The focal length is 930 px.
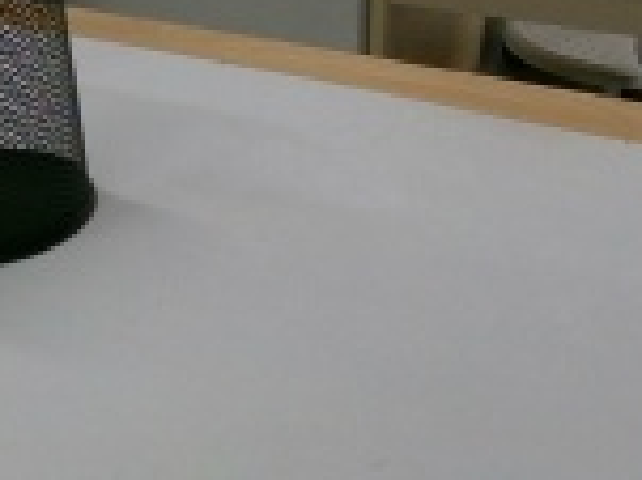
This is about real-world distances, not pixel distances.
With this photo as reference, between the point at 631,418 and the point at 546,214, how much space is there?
11.0 centimetres

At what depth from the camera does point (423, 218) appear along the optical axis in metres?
0.338

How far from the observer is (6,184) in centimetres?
30.2

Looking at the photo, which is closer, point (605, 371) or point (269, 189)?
point (605, 371)

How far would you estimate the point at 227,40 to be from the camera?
565 millimetres

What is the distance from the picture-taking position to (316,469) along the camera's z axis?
230 mm

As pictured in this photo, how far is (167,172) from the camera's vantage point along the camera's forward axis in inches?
14.60

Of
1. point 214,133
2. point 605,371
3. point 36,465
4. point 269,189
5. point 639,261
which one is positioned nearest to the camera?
point 36,465

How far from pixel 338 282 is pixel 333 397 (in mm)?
58

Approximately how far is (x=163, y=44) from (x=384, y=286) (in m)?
0.310

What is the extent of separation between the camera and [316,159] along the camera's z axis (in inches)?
15.03

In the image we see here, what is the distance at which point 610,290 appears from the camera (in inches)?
11.78

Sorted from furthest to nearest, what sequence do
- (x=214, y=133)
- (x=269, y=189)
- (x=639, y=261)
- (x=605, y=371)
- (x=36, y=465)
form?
(x=214, y=133) > (x=269, y=189) > (x=639, y=261) > (x=605, y=371) > (x=36, y=465)

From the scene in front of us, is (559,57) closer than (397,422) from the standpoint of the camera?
No

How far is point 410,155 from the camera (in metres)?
0.385

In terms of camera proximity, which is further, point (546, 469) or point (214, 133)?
point (214, 133)

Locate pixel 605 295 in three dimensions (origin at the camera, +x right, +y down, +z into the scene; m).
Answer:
(0.088, 0.017, 0.298)

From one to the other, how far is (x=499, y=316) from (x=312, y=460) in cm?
8.4

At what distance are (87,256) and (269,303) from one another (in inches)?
2.77

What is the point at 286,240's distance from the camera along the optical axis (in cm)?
32.6

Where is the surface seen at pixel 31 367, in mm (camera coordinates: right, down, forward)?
(-84, 37, 261)

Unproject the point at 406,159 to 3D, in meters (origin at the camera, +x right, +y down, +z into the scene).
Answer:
(0.034, -0.033, 0.382)

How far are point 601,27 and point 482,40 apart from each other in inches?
24.43
